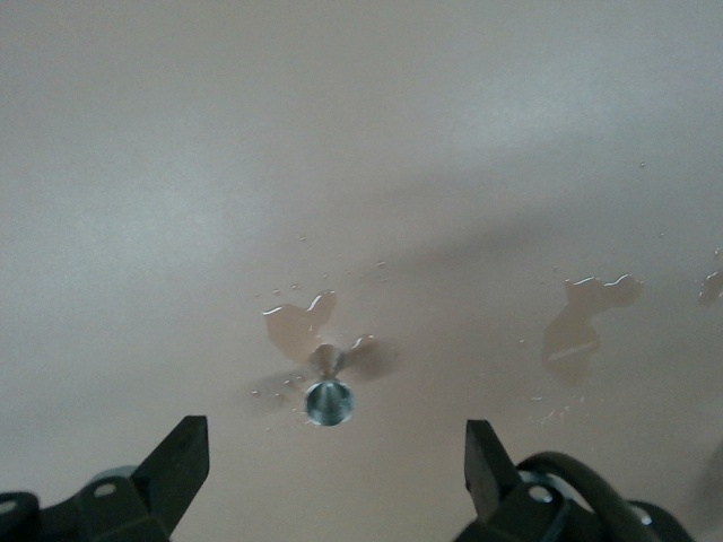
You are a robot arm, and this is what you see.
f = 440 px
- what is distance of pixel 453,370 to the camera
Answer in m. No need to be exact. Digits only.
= 0.55
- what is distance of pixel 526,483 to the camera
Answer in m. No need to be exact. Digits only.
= 0.13
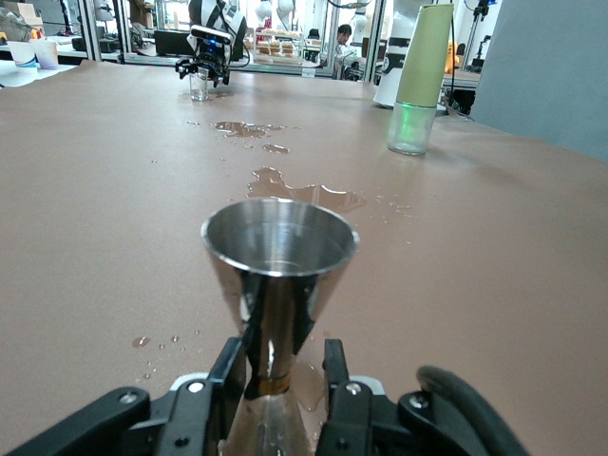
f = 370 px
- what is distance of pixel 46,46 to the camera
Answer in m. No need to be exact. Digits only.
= 1.24
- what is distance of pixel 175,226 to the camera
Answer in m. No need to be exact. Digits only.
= 0.35
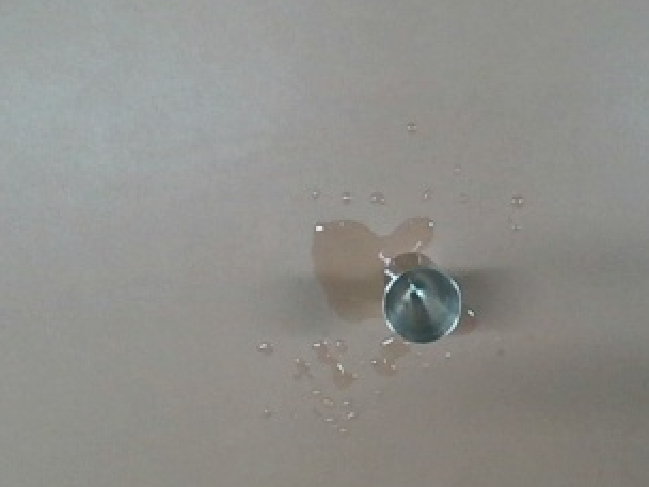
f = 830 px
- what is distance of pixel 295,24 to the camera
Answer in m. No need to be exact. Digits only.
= 0.61
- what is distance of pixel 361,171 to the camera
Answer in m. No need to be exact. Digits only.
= 0.62
